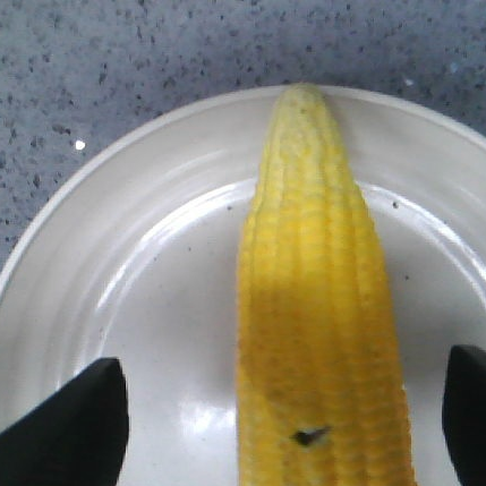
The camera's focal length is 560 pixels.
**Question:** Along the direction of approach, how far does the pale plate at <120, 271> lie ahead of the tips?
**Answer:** 2.8 inches

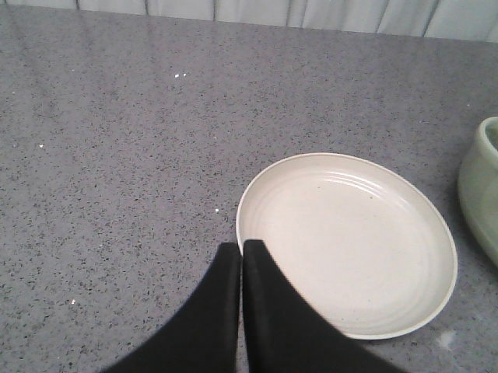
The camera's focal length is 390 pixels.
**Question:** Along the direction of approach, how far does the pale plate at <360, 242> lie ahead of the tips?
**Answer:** 8.4 inches

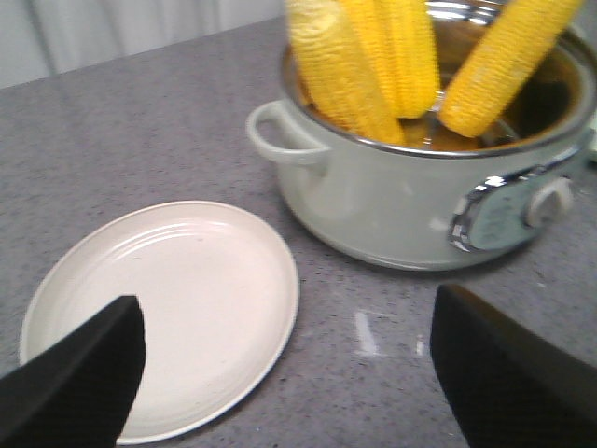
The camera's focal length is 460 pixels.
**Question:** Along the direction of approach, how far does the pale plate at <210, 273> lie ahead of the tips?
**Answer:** 9.3 inches

